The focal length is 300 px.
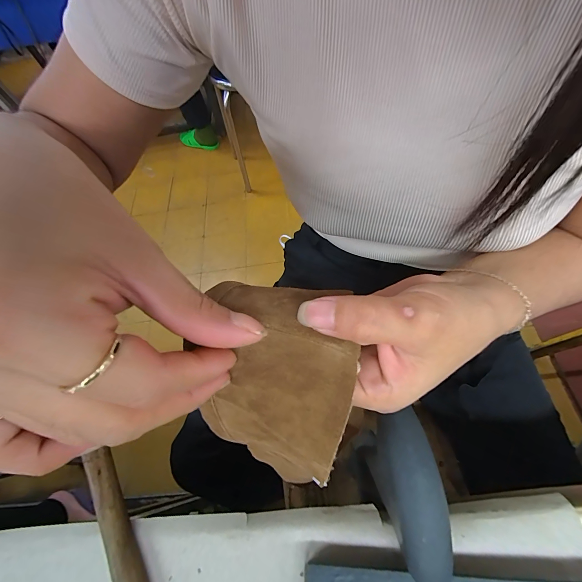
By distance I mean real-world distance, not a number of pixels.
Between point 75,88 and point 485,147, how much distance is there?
288 mm

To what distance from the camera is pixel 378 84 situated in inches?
6.91

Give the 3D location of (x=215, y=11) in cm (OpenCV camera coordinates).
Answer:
(-4.4, -16.1, 17.2)

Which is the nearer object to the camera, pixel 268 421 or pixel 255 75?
pixel 268 421

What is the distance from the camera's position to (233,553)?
0.849 feet

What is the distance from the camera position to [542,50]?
0.445 feet

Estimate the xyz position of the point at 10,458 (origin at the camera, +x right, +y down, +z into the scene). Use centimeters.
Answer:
(-9.9, 5.9, 10.5)

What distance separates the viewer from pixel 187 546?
0.266m

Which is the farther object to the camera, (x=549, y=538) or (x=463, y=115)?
(x=549, y=538)

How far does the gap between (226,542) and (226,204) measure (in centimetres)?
133.0

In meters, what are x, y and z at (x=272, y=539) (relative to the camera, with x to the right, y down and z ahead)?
(-0.016, 0.216, 0.260)

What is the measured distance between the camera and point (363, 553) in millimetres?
251

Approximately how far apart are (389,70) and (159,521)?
1.319 ft

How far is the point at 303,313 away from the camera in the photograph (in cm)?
13.6

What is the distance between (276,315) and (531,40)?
172 millimetres

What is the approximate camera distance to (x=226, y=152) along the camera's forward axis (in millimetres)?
1662

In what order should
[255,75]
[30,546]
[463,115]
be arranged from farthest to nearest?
1. [30,546]
2. [255,75]
3. [463,115]

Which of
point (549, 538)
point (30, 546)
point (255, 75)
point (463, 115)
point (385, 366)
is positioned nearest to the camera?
point (385, 366)

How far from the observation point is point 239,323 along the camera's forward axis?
11.8cm

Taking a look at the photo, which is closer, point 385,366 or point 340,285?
point 385,366

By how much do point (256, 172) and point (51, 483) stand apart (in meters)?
1.461

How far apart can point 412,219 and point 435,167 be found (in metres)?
0.045

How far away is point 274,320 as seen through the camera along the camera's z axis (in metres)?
0.137
